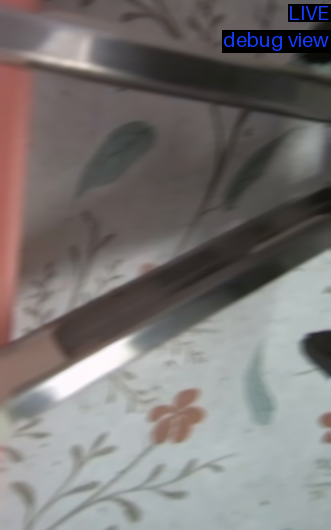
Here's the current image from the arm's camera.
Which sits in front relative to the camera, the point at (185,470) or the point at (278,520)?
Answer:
point at (185,470)
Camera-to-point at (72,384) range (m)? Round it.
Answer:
0.07
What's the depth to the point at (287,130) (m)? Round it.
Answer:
0.11
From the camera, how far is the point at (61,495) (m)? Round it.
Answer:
0.12
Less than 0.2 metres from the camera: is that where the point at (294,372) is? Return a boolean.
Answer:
True
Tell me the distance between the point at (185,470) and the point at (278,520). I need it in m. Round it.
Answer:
0.05
